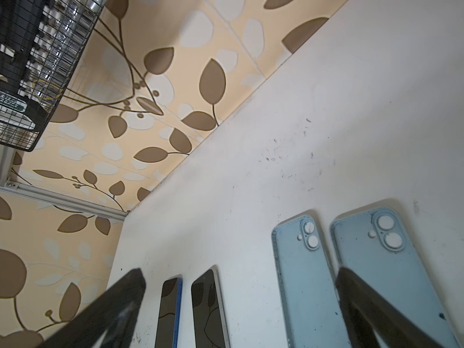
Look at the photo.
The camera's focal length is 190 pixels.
- Would lining up on the phone case at (x=315, y=325) mean heading right? (Y/N)
- Y
- Ignoring left-right and up-down, how far ahead of the fingers along the gripper's pointing direction is the phone case at (x=315, y=325), in millimetres?
- 61 mm
